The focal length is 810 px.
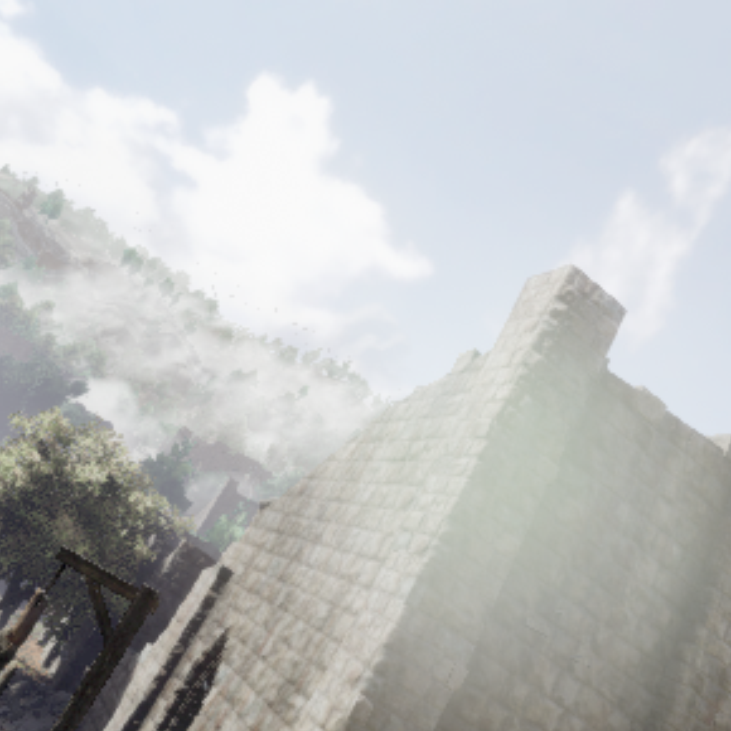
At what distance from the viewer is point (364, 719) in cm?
1093

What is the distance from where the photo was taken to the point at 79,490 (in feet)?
83.1

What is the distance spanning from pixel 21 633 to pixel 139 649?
10197 millimetres

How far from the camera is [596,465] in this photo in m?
13.3

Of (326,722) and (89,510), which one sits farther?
(89,510)

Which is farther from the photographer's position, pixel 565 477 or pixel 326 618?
pixel 326 618

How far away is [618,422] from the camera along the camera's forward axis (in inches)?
536

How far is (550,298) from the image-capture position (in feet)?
42.8

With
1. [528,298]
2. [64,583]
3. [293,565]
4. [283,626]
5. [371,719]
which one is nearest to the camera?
[371,719]

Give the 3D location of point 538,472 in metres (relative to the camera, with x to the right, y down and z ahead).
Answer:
(2.71, 1.65, 12.43)

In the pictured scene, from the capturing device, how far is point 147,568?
28.7 m

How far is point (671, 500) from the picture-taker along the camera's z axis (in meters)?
13.8

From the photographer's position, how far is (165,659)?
62.8 feet

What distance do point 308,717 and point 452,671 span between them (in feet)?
7.11

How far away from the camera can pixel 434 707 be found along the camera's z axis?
11.4 metres

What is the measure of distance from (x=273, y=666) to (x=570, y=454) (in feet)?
21.4

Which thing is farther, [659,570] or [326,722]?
[659,570]

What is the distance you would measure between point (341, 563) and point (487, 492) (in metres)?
4.00

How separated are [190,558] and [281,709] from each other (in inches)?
473

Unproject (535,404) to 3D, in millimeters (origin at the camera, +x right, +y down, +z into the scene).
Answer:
(2702, 609, 12557)

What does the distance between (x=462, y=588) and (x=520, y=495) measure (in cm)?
166

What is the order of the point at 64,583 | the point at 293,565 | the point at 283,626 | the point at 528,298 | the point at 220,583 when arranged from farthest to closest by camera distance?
1. the point at 64,583
2. the point at 220,583
3. the point at 293,565
4. the point at 283,626
5. the point at 528,298

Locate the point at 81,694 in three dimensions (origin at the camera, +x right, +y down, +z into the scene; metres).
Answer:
(-3.79, 4.43, 11.17)
